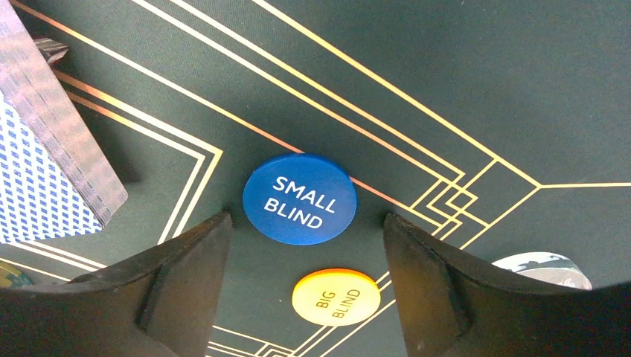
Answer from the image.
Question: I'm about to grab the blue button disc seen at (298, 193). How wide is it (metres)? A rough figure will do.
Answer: approximately 0.05 metres

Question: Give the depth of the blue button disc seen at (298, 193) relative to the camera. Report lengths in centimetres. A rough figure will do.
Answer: approximately 13 centimetres

